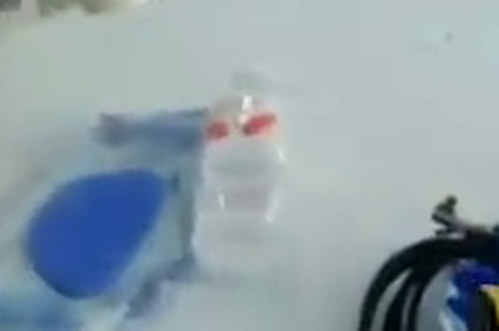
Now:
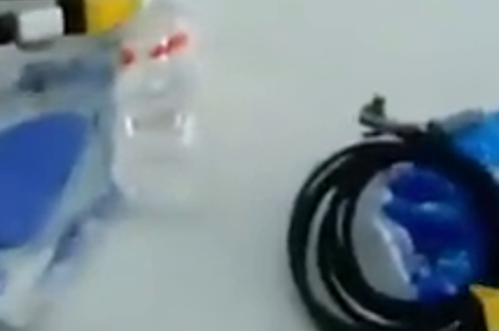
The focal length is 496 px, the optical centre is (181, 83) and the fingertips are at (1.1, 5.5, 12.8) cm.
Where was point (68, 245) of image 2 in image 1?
[143, 304]
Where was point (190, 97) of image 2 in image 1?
[276, 179]
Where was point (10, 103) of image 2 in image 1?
[88, 153]
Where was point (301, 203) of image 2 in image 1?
[373, 291]
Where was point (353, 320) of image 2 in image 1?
out of view
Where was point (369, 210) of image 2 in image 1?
[434, 303]
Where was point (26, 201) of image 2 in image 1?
[100, 253]
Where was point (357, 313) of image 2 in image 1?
out of view
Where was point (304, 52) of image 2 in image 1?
[379, 143]
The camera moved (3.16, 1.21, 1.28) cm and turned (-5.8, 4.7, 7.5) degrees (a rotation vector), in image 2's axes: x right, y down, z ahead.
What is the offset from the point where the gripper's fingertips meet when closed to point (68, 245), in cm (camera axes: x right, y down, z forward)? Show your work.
Match in image 1: (143, 304)
Lens distortion: too large to triangulate
Depth by eye ≈ 24.1 cm
Right of the camera ≈ -5.8 cm
Down from the camera ≈ 8.4 cm
From the fingertips = (right, down, depth) - fingertips = (-5.8, 8.4, 24.1) - (1.1, 5.5, 12.8) = (-6.9, 2.9, 11.3) cm
Between the fingers? no
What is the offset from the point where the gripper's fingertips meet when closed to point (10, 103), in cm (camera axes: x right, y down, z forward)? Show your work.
Match in image 1: (88, 153)
Lens distortion: too large to triangulate
Depth by eye ≈ 35.4 cm
Right of the camera ≈ -12.8 cm
Down from the camera ≈ 1.5 cm
From the fingertips = (right, down, depth) - fingertips = (-12.8, 1.5, 35.4) - (1.1, 5.5, 12.8) = (-13.9, -4.0, 22.6) cm
Between the fingers? no
